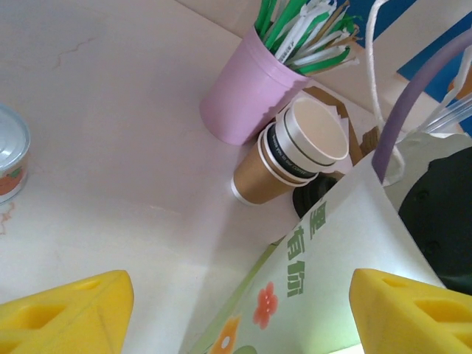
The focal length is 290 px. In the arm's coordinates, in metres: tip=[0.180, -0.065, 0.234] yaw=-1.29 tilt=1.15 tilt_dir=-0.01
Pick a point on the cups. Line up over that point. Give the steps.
Cups: at (295, 158)
Where the gripper would land: (101, 344)
Error right in the picture ≈ 0.136 m
Error up in the picture ≈ 0.175 m
Picture right, in the arm's axes = (cos(yaw), sin(yaw)) = (cos(-1.29), sin(-1.29)) = (0.277, -0.961)
Picture up, in the arm's axes = (-sin(yaw), cos(yaw)) = (0.961, 0.277)
Move = error right × picture right + error up × picture up = 0.136 × (0.277, -0.961) + 0.175 × (0.961, 0.277) = (0.206, -0.082) m
Goal = tip + move = (0.180, -0.065) + (0.206, -0.082) = (0.386, -0.147) m
Length of the move = √(0.206² + (-0.082)²) = 0.222 m
Lined up before the move (within 0.02 m)? 0.222 ≥ 0.02, so no
